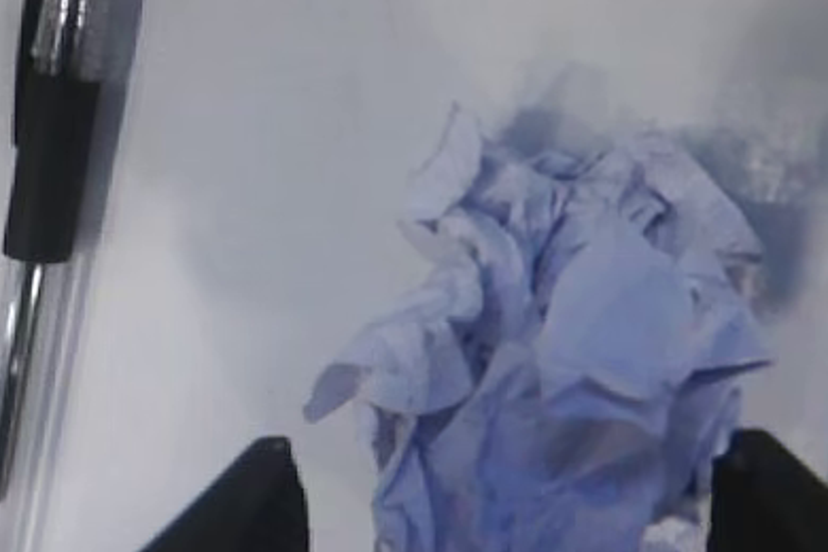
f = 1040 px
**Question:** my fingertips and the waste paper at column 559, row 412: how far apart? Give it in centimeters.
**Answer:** Around 0.9 centimeters

